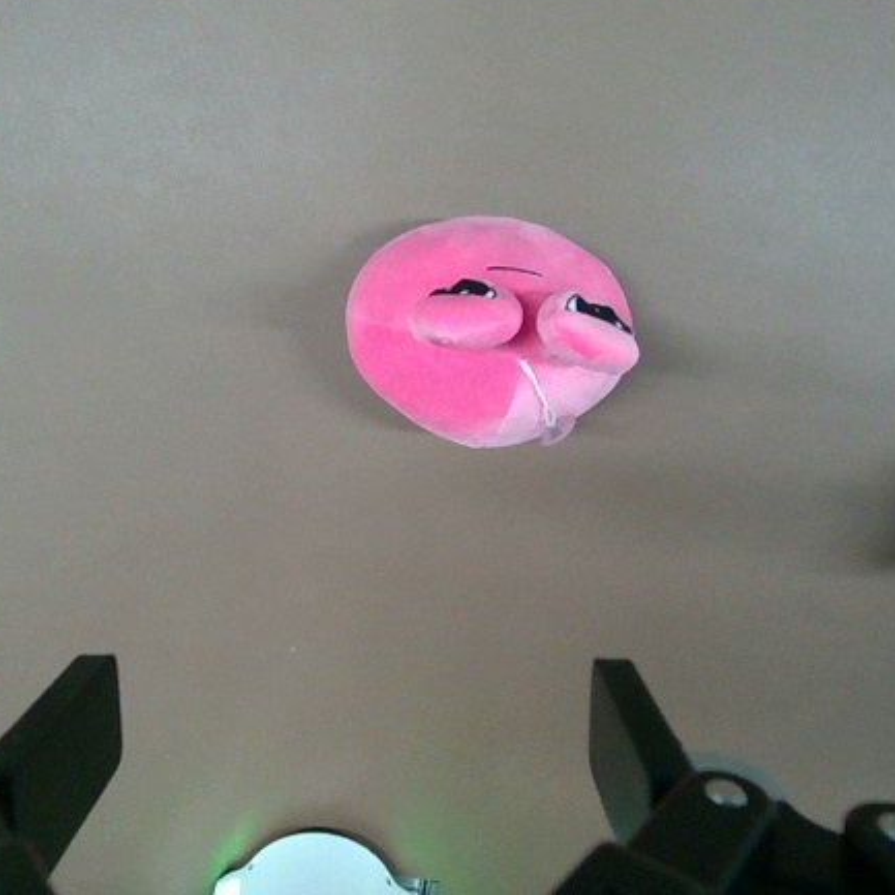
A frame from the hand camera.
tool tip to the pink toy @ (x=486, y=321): 28cm.
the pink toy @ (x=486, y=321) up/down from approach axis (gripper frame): Up 8cm.
